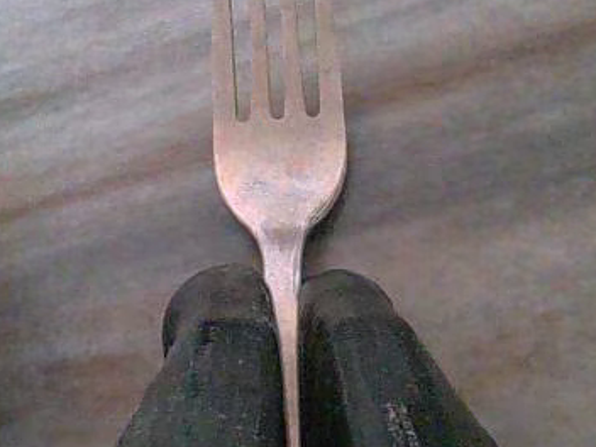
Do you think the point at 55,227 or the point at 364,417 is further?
the point at 55,227

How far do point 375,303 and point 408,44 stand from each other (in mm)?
54

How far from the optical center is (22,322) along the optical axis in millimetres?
112

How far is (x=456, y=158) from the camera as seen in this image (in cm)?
11.0

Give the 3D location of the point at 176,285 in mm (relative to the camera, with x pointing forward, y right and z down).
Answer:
(107, -19, 10)

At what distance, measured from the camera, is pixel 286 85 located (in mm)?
131

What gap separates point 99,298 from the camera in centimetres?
11.0

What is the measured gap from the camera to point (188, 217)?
116 mm

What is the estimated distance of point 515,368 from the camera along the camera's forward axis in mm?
85

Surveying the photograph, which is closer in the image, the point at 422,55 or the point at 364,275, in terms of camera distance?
the point at 364,275

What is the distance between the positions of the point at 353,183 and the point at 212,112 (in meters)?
0.033

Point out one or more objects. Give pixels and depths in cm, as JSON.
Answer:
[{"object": "marble counter", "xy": [564, 193], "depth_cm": 10.2}, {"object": "fork", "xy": [275, 126], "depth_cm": 12.4}]

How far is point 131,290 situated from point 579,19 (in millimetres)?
86

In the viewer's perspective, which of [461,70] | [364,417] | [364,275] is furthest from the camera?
[461,70]

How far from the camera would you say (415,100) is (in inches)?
4.63

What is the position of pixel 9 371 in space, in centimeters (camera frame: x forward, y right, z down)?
(10.7, -4.7, 2.4)

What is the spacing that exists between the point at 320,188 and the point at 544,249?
3.7 cm

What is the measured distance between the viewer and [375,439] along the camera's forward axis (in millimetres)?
65
